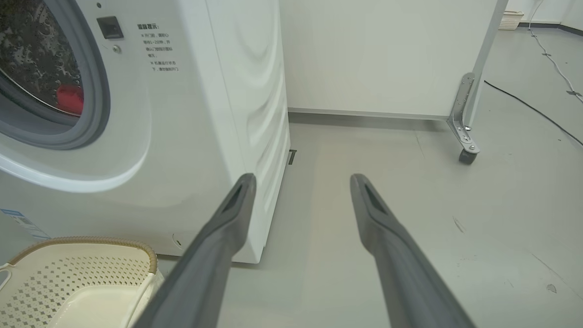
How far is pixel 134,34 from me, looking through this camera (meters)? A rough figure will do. 0.22 m, roughly.
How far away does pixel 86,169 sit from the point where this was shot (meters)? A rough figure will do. 0.38 m.
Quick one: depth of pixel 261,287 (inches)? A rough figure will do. Depth: 18 in.
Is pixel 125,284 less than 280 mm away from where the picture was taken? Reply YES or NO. NO
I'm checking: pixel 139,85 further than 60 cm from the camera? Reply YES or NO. NO
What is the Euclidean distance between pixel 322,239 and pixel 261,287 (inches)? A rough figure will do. They're about 7 in apart.
